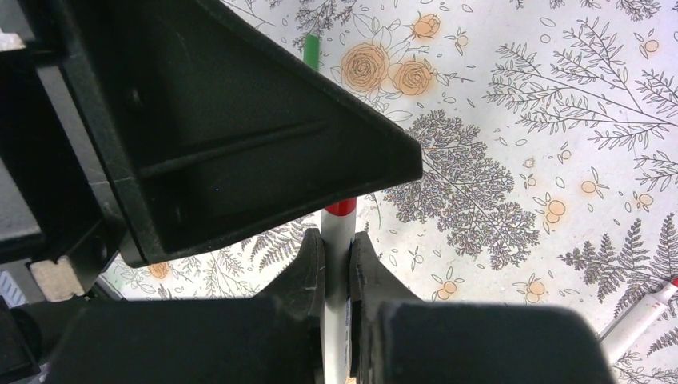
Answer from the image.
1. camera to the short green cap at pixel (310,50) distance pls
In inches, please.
11.4
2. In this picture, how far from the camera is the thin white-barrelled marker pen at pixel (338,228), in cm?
12.1
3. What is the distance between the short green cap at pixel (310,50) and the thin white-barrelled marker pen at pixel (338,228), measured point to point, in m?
0.216
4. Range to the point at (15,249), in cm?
6.9
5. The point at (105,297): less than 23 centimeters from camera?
No
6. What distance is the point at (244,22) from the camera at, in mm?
81
